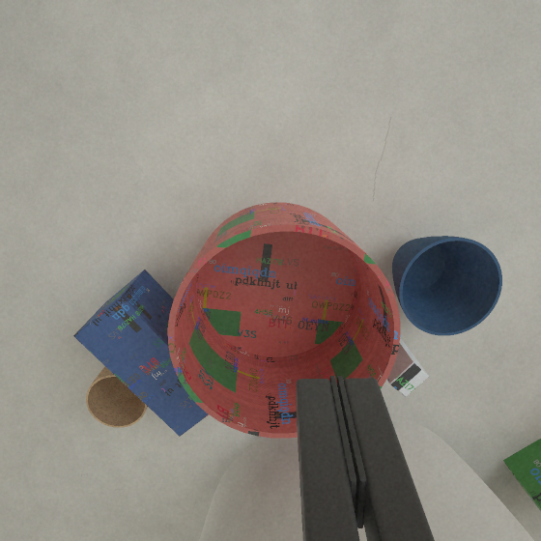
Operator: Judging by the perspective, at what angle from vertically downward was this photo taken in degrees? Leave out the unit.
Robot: 17
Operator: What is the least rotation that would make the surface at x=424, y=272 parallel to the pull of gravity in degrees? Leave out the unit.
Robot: 90
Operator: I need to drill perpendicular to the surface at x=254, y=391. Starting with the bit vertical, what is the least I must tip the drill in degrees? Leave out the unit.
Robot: 89
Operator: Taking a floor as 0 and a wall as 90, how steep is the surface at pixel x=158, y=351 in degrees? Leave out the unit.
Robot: 0
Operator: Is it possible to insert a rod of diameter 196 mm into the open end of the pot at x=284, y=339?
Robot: No
